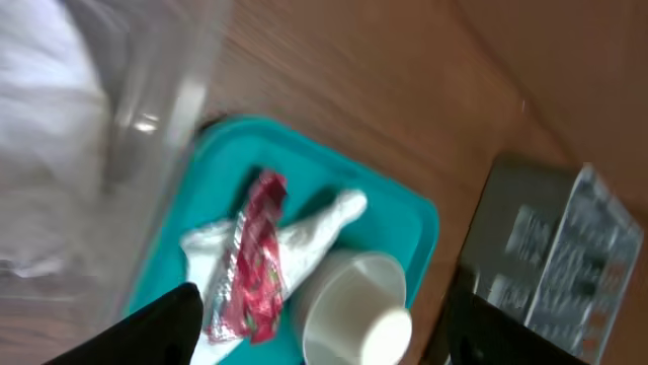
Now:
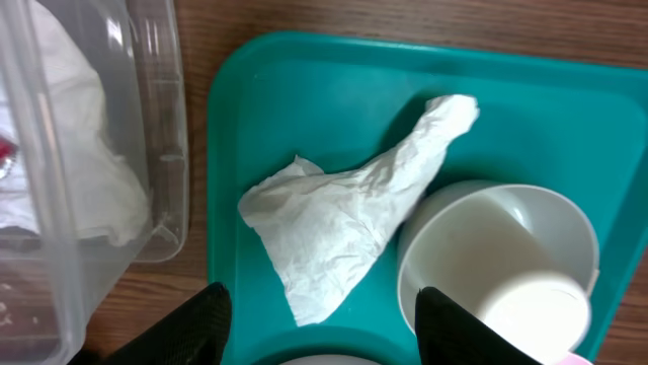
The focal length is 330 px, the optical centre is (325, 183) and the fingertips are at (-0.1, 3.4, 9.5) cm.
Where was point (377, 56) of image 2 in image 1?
[312, 153]
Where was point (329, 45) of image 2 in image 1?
[288, 137]
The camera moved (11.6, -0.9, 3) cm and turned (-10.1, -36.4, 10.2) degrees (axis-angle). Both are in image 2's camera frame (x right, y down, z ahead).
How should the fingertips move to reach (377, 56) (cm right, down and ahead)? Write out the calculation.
In image 1: (312, 153)
Lens distortion: small
With the camera's turn undone = (312, 153) rotated by (10.1, 36.4, -10.2) degrees = (539, 60)
Parallax in x = 539 - 377 = 162 px
Pixels from centre = 539 - 325 = 214 px
Depth = (focal length * move right - pixels from centre * move ahead) / parallax = (330 * 11.6 - 214 * 3) / 162 = (3828 - 642) / 162 = 3186 / 162 = 19.7 cm
Right of the camera = (x - centre x) * depth / focal length = (377 - 325) * 19.7 / 330 = 3.1 cm
Down from the camera = (y - centre y) * depth / focal length = (56 - 183) * 19.7 / 330 = -7.6 cm
From the fingertips = (right, down, depth) - fingertips = (3.1, -7.6, 19.7) - (-0.1, 3.4, 9.5) = (3.2, -11.0, 10.2) cm
Between the fingers? no
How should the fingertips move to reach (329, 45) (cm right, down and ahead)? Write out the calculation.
In image 1: (288, 137)
Lens distortion: small
With the camera's turn undone = (288, 137) rotated by (10.1, 36.4, -10.2) degrees = (502, 50)
Parallax in x = 502 - 329 = 173 px
Pixels from centre = 502 - 325 = 177 px
Depth = (focal length * move right - pixels from centre * move ahead) / parallax = (330 * 11.6 - 177 * 3) / 173 = (3828 - 531) / 173 = 3297 / 173 = 19.1 cm
Right of the camera = (x - centre x) * depth / focal length = (329 - 325) * 19.1 / 330 = 0.2 cm
Down from the camera = (y - centre y) * depth / focal length = (45 - 183) * 19.1 / 330 = -8.0 cm
From the fingertips = (right, down, depth) - fingertips = (0.2, -8.0, 19.1) - (-0.1, 3.4, 9.5) = (0.3, -11.4, 9.6) cm
Between the fingers? no
